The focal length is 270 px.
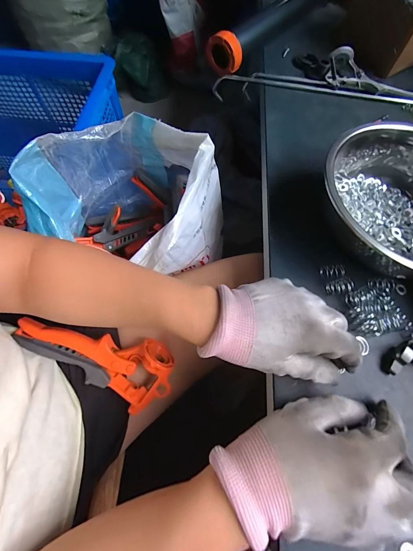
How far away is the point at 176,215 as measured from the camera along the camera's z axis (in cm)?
31.6

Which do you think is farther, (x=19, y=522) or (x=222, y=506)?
(x=19, y=522)

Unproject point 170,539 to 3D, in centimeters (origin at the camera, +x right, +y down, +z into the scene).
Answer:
(-2.5, 17.1, 22.3)

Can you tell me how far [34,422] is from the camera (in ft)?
0.984

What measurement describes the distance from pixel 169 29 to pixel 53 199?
3.357 ft

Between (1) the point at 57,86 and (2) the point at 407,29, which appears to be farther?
(1) the point at 57,86

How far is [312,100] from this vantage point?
411mm

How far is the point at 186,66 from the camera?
1102mm

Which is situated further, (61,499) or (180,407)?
(180,407)

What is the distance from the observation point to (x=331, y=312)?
246 millimetres

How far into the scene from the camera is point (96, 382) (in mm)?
356

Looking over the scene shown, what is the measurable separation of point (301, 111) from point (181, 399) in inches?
18.36

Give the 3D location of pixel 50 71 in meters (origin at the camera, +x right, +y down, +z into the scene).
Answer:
(-0.363, -0.476, 0.549)

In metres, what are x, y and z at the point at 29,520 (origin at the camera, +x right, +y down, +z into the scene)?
(-0.154, 0.202, 0.280)

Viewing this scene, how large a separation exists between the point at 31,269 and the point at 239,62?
441 millimetres

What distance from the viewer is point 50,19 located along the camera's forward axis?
2.892ft

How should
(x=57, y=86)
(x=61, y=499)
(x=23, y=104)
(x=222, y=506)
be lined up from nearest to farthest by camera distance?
(x=222, y=506) → (x=61, y=499) → (x=57, y=86) → (x=23, y=104)

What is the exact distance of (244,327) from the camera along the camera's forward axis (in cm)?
22.9

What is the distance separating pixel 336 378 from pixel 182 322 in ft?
0.455

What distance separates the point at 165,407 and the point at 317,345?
275 millimetres

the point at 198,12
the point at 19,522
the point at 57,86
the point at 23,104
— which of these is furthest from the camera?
the point at 198,12

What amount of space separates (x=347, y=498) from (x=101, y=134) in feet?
1.484

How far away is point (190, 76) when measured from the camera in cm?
114.2
